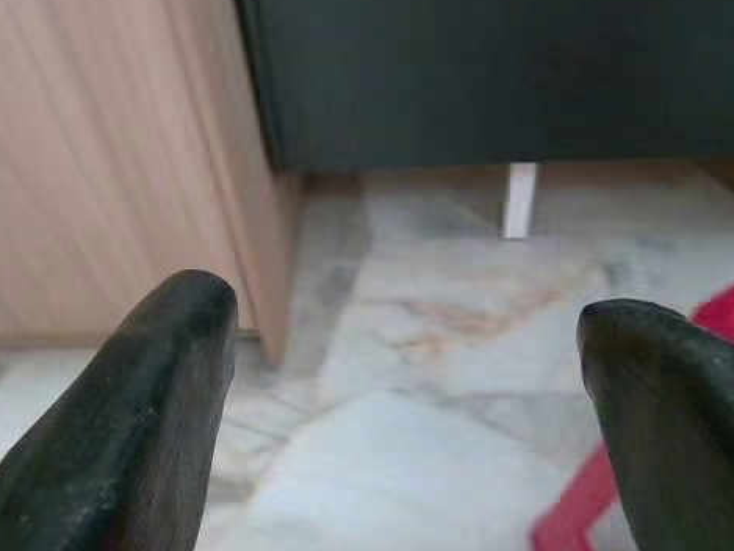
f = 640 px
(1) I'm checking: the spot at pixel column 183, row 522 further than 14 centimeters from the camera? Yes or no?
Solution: no
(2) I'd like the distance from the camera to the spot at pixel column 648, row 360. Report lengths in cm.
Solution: 8.3 centimeters
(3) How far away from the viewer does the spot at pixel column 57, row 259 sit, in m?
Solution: 0.742 meters
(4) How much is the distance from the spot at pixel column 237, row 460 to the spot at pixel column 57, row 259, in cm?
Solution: 32.6 centimeters
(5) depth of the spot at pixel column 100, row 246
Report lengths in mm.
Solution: 726 millimeters
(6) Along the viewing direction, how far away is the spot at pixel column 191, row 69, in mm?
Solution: 570 millimeters
